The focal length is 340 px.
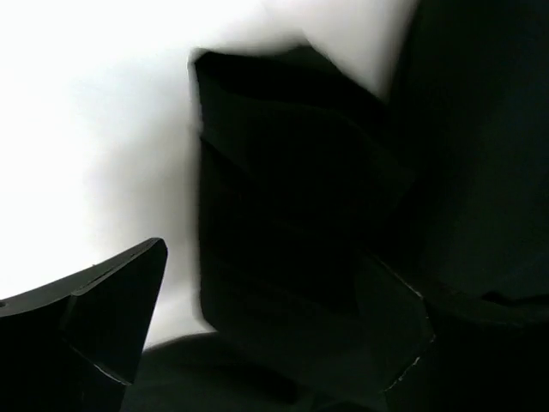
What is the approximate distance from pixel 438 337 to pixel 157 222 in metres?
0.13

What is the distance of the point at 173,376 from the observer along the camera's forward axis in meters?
0.21

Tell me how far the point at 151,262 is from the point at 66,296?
0.05m

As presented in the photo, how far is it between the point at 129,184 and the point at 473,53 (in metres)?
0.14

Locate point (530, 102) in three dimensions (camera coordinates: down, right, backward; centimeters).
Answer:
(-3.6, 8.8, -11.2)

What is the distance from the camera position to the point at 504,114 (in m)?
0.11

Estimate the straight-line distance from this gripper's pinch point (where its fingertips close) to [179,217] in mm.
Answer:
42

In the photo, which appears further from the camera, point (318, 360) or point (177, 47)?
point (318, 360)

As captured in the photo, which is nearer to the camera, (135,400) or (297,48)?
(297,48)

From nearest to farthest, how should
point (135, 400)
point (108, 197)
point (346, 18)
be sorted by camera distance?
1. point (346, 18)
2. point (108, 197)
3. point (135, 400)

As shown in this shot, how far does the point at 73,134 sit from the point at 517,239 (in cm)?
18.8

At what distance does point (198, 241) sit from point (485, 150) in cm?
12.8

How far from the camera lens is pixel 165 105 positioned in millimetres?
135

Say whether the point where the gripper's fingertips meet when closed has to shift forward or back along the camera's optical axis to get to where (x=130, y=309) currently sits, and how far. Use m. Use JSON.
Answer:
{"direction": "back", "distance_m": 0.036}

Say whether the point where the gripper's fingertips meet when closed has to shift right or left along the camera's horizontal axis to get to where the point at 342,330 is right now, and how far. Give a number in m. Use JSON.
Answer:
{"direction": "right", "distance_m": 0.040}

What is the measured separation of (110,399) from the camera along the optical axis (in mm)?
100

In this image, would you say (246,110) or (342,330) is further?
(342,330)

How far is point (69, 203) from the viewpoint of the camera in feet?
0.52

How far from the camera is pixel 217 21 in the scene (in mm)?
120

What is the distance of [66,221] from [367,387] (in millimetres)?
174

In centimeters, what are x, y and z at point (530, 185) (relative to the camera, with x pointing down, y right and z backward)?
(-0.9, 9.9, -12.5)

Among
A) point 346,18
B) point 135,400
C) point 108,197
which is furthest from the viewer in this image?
point 135,400

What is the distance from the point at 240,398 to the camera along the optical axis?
0.21 meters

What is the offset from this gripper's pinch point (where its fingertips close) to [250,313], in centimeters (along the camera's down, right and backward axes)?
(3.5, -0.3, -1.7)

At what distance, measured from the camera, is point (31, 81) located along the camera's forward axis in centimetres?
13.0

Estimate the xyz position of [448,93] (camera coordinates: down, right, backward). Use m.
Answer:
(-0.040, 0.063, -0.117)

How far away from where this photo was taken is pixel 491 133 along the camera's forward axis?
0.12 m
